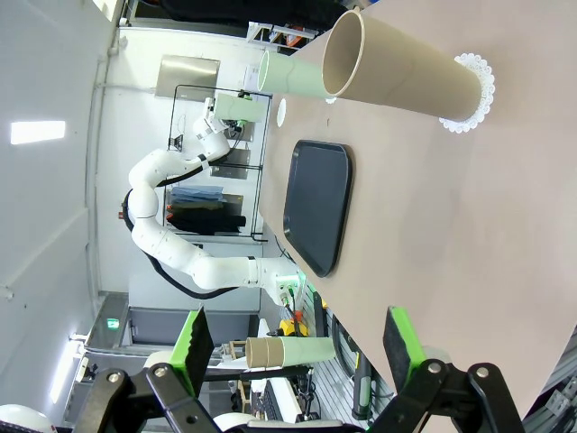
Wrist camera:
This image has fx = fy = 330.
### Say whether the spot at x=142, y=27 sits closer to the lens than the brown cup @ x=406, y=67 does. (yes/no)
No

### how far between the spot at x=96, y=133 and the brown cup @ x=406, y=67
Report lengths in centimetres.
About 457.9cm

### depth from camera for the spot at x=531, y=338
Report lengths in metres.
About 0.224m

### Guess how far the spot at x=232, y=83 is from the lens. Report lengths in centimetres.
About 438.6cm

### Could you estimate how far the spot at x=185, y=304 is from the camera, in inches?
About 192.2in

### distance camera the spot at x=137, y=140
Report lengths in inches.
About 164.3in

